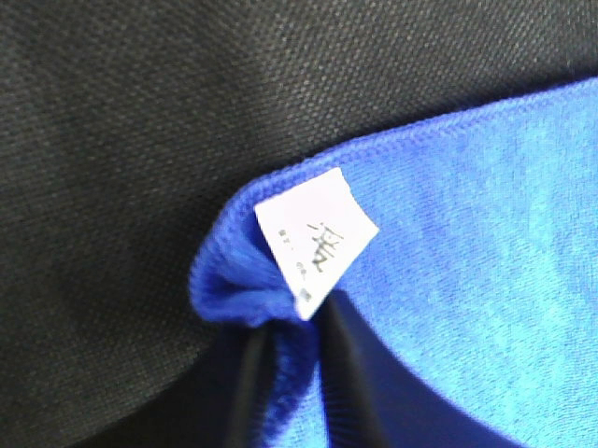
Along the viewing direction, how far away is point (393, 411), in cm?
6.8 centimetres
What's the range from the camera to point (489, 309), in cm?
14.0 centimetres
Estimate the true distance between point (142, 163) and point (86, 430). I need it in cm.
6.5 centimetres
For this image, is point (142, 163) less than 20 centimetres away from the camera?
yep
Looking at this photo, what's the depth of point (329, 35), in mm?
111 millimetres
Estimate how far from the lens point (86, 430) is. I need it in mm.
111 millimetres
